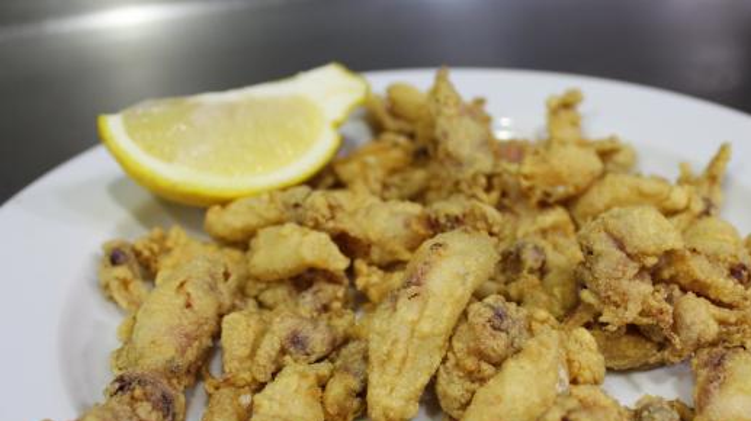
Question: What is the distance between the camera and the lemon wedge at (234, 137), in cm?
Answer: 34.5cm

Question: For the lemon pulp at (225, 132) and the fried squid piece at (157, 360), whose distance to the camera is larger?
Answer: the lemon pulp

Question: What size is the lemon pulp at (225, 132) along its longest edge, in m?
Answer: 0.051m

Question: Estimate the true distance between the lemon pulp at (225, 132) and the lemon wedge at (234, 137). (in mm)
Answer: 3mm

